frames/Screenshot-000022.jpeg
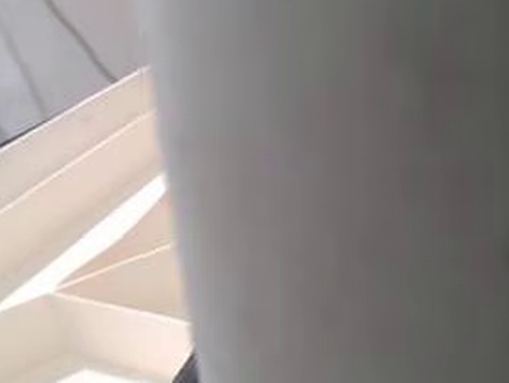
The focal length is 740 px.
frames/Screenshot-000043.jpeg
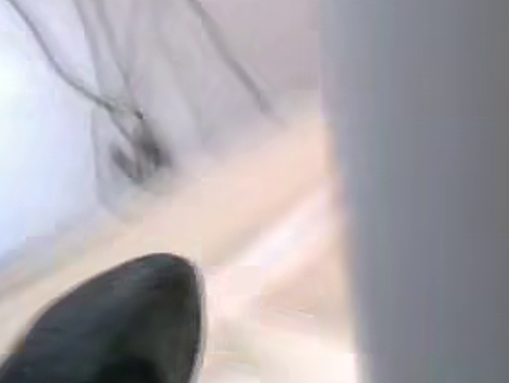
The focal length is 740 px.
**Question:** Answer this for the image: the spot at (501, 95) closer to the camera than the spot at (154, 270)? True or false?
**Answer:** true

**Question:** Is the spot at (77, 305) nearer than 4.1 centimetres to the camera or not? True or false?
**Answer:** false

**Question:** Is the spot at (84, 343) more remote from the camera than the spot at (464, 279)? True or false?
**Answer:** true

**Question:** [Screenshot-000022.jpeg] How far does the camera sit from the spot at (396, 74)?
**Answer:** It's 4.3 centimetres away.

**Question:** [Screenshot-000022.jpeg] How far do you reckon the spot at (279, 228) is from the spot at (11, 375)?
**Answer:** My estimate is 25.3 centimetres.

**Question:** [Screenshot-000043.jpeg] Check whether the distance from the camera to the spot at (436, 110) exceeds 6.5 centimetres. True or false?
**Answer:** false

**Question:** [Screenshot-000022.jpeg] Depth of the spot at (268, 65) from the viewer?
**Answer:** 4.7 centimetres from the camera.

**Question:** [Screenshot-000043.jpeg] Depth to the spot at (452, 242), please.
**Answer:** That's 4.6 centimetres.

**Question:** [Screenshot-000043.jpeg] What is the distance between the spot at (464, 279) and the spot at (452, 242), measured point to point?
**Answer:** 0.3 centimetres

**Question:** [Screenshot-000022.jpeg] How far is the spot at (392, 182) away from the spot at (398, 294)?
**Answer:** approx 0.8 centimetres

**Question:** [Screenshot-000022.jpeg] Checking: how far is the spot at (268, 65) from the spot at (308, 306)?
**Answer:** Roughly 1.7 centimetres in a straight line.

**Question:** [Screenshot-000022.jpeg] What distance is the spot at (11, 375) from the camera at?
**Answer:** 28.0 centimetres, roughly.

